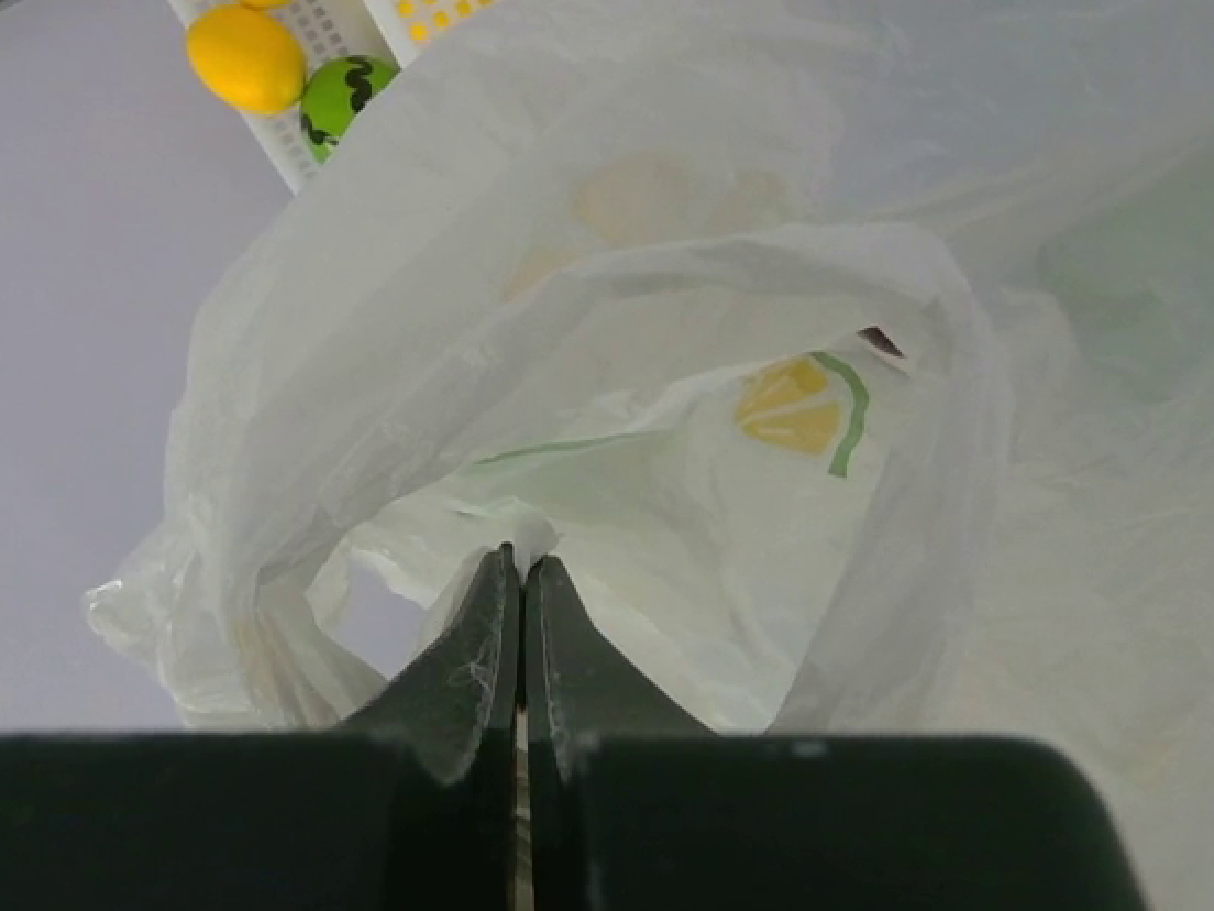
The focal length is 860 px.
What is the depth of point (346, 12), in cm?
60.2
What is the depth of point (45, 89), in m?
0.659
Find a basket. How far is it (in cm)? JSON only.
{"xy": [328, 16], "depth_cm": 60.3}
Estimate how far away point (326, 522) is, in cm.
13.6
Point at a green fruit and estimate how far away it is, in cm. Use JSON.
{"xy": [348, 82], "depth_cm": 57.2}
